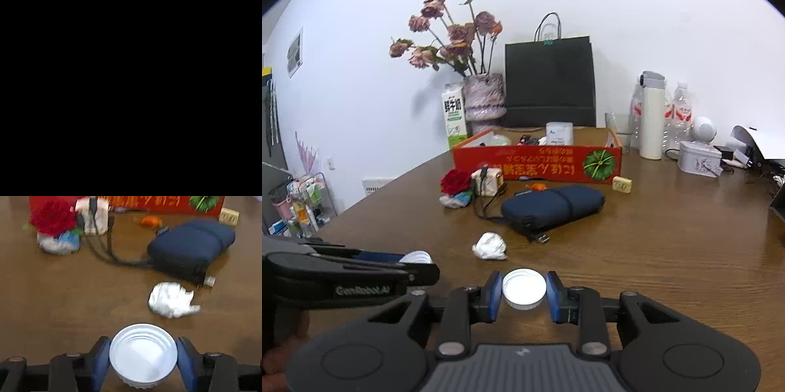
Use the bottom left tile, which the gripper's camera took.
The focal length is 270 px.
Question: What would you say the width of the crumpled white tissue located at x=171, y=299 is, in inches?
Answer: ~1.7 in

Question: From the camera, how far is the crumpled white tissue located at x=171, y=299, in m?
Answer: ~0.233 m

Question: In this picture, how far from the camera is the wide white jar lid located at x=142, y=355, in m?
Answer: ~0.133 m

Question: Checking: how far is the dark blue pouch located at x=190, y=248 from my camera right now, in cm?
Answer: ~27.7 cm

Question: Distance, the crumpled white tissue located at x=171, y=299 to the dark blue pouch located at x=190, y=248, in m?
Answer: ~0.071 m

